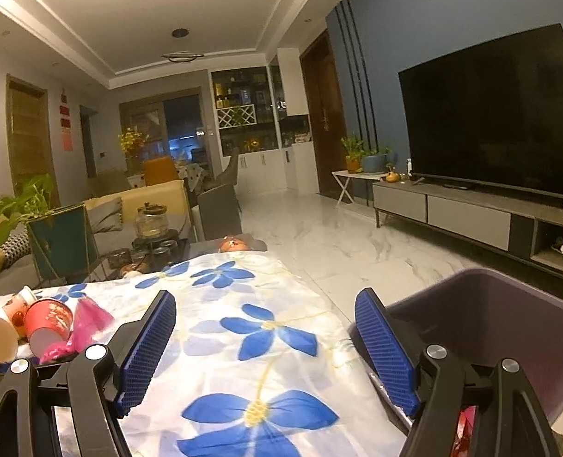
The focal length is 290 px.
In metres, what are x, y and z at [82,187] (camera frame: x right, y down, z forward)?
(-2.876, -0.590, 3.397)

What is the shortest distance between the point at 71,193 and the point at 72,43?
197.5 centimetres

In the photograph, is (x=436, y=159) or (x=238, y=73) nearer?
(x=436, y=159)

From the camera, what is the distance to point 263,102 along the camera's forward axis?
4.600 meters

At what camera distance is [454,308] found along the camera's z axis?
31.1cm

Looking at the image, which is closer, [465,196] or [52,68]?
[465,196]

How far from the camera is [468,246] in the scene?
1.554 metres

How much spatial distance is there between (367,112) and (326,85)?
1127 millimetres

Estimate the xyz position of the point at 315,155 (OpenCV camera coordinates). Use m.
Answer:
(0.532, -1.127, 4.321)

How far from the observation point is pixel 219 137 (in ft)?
15.128

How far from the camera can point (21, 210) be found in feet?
1.551

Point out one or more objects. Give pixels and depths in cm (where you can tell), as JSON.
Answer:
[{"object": "grey-purple trash bin", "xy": [534, 337]}, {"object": "TV stand", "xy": [497, 216], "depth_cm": 107.5}]

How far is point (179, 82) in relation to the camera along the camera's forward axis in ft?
14.018

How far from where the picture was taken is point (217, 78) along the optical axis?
14.329 feet

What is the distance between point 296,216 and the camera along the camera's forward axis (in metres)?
3.059

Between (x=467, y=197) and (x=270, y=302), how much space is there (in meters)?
1.495

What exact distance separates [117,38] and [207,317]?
3899mm

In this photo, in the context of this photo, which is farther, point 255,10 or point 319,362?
point 255,10
